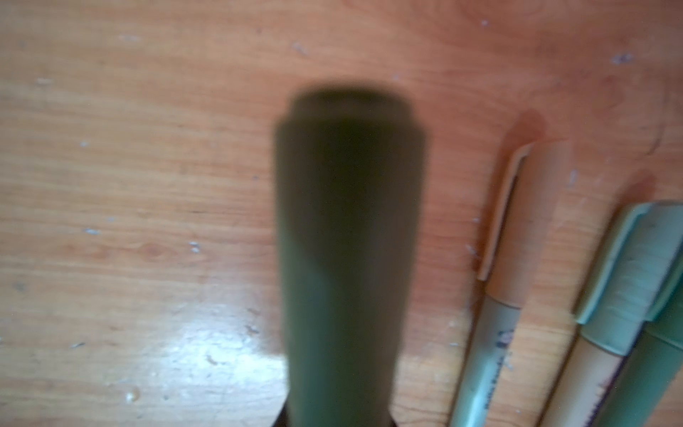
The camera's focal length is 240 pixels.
1. Tell me the up/down offset of the green cap at [617, 286] relative to the end effector's line of sight in the wrist image. Round it.
Up 2 centimeters.
2. Could you tell me how far to the left or right the green cap at [617, 286] is from the fingers? Round it.
Right 11 centimeters.
3. With 2 centimeters more along my pointing direction, would I still be short of the green cap at [617, 286]? Yes or no?
No.
